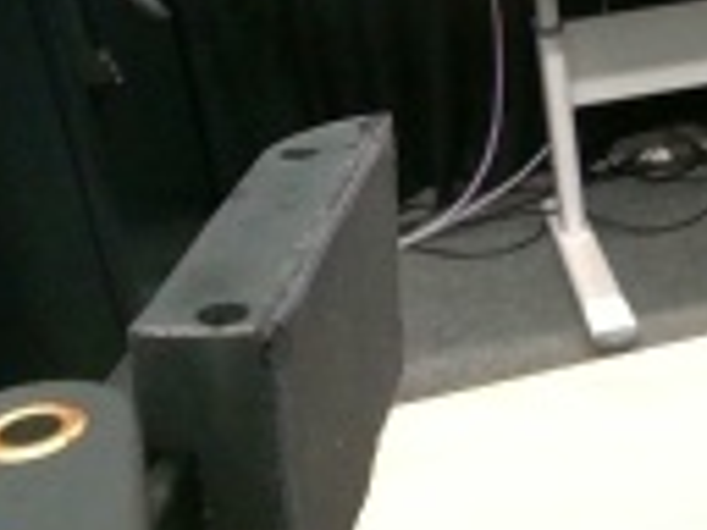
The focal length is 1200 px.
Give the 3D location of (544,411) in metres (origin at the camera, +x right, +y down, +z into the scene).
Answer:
(0.089, 0.067, 0.556)

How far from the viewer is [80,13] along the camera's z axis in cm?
145.4

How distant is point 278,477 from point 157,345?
0.036 ft

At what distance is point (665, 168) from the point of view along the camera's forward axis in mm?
2262

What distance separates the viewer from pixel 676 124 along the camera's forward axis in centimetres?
235.1

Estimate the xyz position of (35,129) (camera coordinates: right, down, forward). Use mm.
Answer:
(-354, -159, 1450)

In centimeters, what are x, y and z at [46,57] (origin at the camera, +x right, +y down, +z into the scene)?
(-33.7, -23.7, 141.9)

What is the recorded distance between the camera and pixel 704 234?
2003 millimetres

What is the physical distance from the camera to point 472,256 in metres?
2.072

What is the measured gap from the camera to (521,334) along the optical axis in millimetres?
1832

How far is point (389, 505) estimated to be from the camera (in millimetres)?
524

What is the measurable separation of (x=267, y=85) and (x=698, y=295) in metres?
0.867

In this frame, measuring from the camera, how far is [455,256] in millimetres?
2083

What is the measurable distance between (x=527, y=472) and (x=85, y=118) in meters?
1.052

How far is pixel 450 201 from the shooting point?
2.281 meters
